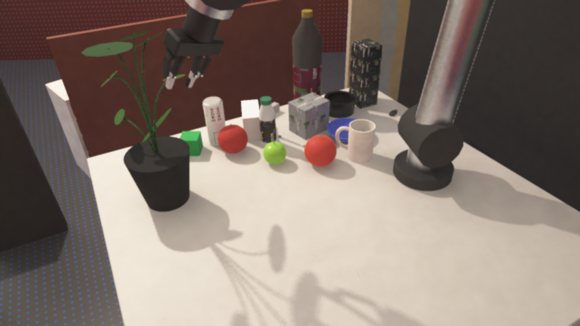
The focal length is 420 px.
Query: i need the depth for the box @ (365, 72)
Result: Around 1282 millimetres.
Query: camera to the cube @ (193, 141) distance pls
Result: The depth is 1131 millimetres.
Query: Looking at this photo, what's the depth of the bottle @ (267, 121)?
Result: I'd say 1135 millimetres.
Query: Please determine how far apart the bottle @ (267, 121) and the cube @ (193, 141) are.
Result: About 206 millimetres.
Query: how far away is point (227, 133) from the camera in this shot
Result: 1116 millimetres, roughly.
